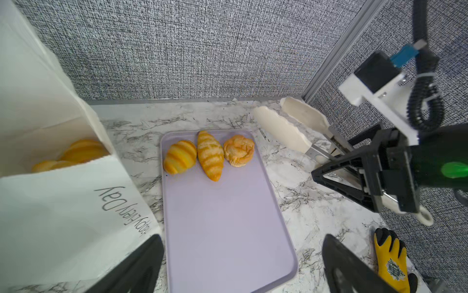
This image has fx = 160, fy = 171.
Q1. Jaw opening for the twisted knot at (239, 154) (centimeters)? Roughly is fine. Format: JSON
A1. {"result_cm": 9}

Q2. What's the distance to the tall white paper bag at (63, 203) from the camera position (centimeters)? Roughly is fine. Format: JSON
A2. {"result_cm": 12}

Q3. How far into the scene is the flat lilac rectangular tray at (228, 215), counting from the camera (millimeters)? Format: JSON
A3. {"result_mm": 381}

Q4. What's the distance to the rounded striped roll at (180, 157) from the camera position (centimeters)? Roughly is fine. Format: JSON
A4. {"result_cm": 37}

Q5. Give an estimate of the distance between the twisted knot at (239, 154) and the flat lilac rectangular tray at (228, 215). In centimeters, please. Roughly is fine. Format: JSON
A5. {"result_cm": 14}

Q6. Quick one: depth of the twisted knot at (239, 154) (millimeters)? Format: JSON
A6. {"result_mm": 425}

